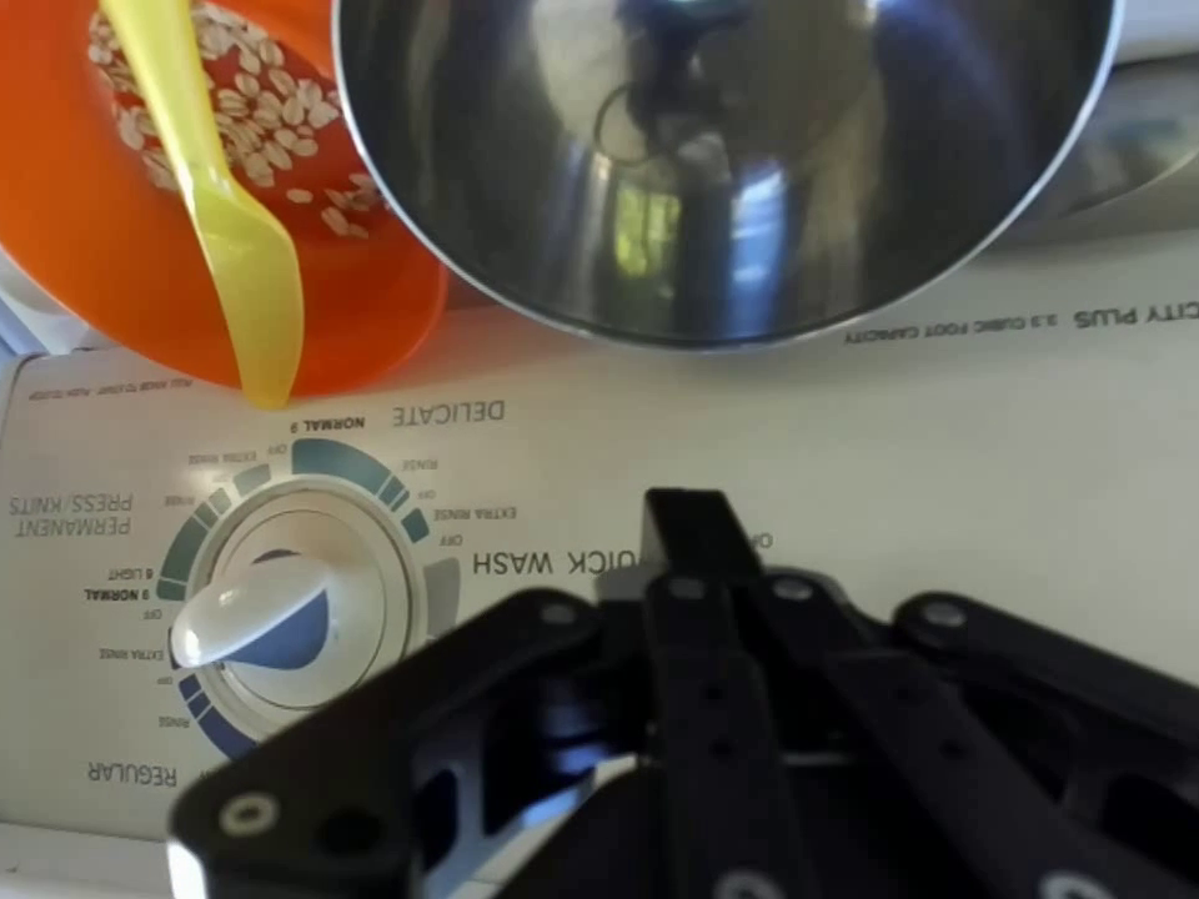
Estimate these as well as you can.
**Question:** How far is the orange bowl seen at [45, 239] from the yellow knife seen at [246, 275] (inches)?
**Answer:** approx. 2.5in

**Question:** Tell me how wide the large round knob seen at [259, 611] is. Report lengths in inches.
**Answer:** approx. 0.7in

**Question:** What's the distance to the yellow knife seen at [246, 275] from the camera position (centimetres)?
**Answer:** approx. 21.6cm

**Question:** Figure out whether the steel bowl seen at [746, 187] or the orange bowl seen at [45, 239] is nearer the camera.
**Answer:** the steel bowl

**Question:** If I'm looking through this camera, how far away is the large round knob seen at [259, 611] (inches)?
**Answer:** approx. 8.5in

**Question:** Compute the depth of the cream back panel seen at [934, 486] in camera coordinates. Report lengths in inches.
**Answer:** approx. 7.9in

